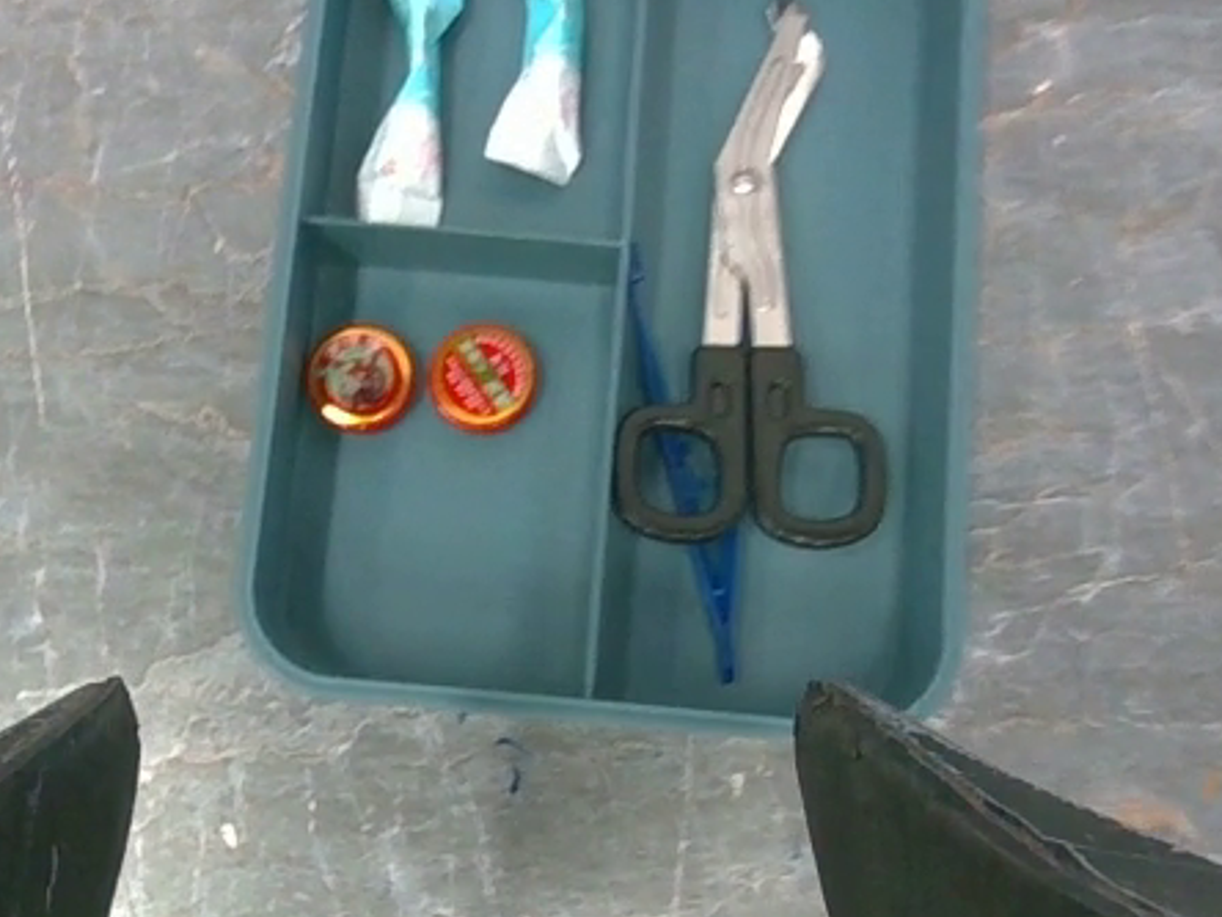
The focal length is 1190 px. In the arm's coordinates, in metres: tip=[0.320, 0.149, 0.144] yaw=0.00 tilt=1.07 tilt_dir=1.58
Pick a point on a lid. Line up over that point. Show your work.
Lid: at (485, 362)
Spot straight below the gripper: (480, 744)
Error right in the picture ≈ 0.001 m
Error up in the picture ≈ 0.089 m
Picture right, in the arm's axes = (cos(yaw), sin(yaw)) = (cos(0.00), sin(0.00)) = (1.000, 0.000)
Picture up, in the arm's axes = (-sin(yaw), cos(yaw)) = (0.000, 1.000)
Move = error right × picture right + error up × picture up = 0.001 × (1.000, 0.000) + 0.089 × (0.000, 1.000) = (0.001, 0.089) m
Target = tip + move = (0.320, 0.149) + (0.001, 0.089) = (0.321, 0.238) m
Distance to move = √(0.001² + 0.089²) = 0.089 m
Already lined up (within 0.02 m)? 0.089 ≥ 0.02, so no
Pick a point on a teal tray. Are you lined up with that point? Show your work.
Teal tray: at (452, 587)
Spot straight below the gripper: (480, 744)
Error right in the picture ≈ -0.007 m
Error up in the picture ≈ 0.037 m
Picture right, in the arm's axes = (cos(yaw), sin(yaw)) = (cos(0.00), sin(0.00)) = (1.000, 0.000)
Picture up, in the arm's axes = (-sin(yaw), cos(yaw)) = (0.000, 1.000)
Move = error right × picture right + error up × picture up = -0.007 × (1.000, 0.000) + 0.037 × (0.000, 1.000) = (-0.007, 0.037) m
Target = tip + move = (0.320, 0.149) + (-0.007, 0.037) = (0.313, 0.186) m
Distance to move = √((-0.007)² + 0.037²) = 0.038 m
Lined up (within 0.02 m)? 0.038 ≥ 0.02, so no
